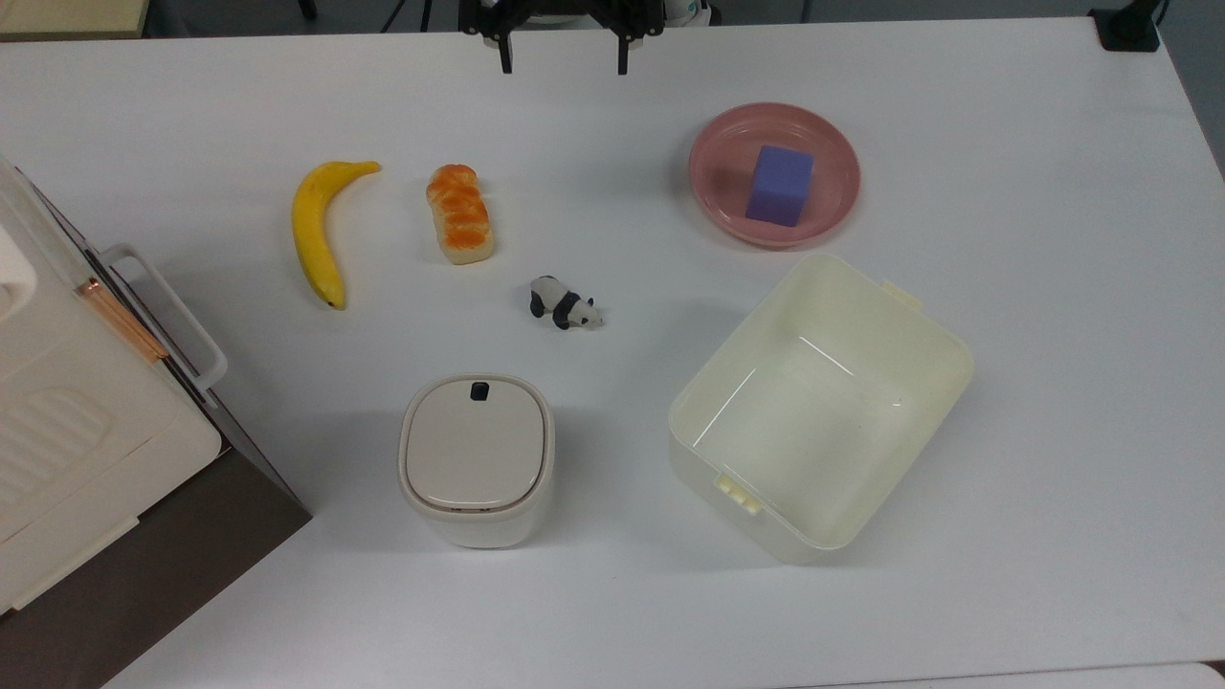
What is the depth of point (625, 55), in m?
0.670
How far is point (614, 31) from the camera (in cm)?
63.8
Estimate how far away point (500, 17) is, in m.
0.629
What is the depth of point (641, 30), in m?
0.645
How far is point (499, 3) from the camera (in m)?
0.640
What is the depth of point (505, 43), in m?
0.656
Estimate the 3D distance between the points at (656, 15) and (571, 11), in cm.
6.2
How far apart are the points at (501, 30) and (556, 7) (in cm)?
4.7
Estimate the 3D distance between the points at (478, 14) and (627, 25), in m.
0.111
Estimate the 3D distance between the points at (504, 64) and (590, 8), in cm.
9.5
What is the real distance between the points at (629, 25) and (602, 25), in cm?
2.3
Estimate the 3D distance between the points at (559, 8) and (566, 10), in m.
0.005
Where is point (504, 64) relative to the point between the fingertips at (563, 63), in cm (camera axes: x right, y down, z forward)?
-4.5, 0.5, -1.4
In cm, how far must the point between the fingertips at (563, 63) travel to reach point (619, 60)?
4.9
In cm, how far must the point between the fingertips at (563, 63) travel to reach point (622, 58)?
5.2
